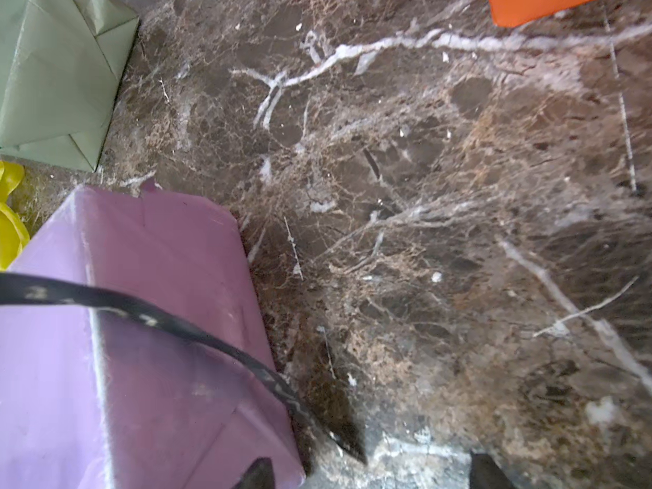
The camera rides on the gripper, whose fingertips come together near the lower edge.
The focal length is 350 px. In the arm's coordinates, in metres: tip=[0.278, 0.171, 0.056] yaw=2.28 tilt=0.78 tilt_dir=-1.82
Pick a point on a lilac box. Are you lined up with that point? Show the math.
Lilac box: pixel (117, 425)
Where the gripper would land if lowered straight down: (433, 431)
Error right in the picture ≈ -0.076 m
Error up in the picture ≈ 0.008 m
Picture right, in the arm's axes = (cos(yaw), sin(yaw)) = (cos(2.28), sin(2.28)) = (-0.651, 0.759)
Picture up, in the arm's axes = (-sin(yaw), cos(yaw)) = (-0.759, -0.651)
Move = error right × picture right + error up × picture up = -0.076 × (-0.651, 0.759) + 0.008 × (-0.759, -0.651) = (0.043, -0.063) m
Target = tip + move = (0.278, 0.171) + (0.043, -0.063) = (0.321, 0.108) m
Distance to move = √(0.043² + (-0.063)²) = 0.076 m
Lined up (within 0.02 m)? 0.076 ≥ 0.02, so no
